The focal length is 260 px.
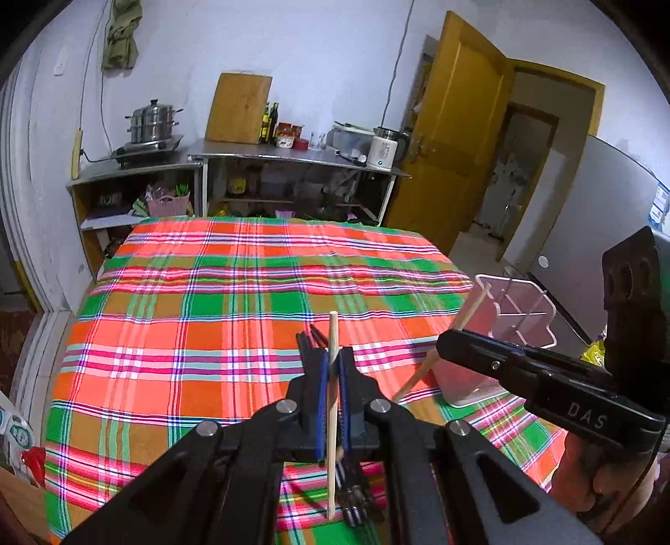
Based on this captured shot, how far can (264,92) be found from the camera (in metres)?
1.107

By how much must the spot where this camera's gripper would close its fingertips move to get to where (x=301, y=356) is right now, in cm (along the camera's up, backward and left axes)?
(-4.5, -16.4, 3.5)

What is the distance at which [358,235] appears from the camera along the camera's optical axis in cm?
59.5

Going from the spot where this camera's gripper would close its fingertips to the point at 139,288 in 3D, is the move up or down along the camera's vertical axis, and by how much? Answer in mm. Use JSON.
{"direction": "up", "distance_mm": 35}

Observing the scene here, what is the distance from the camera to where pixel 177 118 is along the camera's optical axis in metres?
1.051

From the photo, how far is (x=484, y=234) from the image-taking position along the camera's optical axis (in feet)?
10.571

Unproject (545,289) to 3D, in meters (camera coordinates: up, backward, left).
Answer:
(-0.004, -0.875, -0.978)

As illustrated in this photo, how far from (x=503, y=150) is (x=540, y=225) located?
1.313 m

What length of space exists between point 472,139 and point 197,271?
190.1 cm

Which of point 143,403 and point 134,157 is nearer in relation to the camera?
point 143,403

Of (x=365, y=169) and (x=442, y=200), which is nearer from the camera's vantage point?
(x=365, y=169)

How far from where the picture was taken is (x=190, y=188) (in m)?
1.025

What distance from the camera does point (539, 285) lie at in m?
0.906

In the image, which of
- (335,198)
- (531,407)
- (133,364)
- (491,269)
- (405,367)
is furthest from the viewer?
(491,269)

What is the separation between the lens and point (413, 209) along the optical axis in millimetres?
1641

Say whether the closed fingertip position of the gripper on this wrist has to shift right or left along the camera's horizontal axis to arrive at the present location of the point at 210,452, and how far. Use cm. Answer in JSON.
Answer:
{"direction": "left", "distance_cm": 3.3}

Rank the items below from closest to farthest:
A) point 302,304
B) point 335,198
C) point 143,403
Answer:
point 143,403 < point 302,304 < point 335,198

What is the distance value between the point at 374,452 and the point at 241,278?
347 mm

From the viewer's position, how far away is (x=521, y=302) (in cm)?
30.6

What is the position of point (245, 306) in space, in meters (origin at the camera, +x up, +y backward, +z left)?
(-0.023, -0.329, 0.113)

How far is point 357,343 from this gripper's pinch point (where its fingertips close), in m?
0.208

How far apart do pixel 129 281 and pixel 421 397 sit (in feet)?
1.462

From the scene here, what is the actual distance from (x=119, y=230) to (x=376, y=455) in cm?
155.1

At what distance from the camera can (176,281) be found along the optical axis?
336mm

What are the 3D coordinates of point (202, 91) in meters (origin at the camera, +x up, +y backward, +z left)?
(1.117, -1.008, 0.731)

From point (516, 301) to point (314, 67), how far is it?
1.620 m
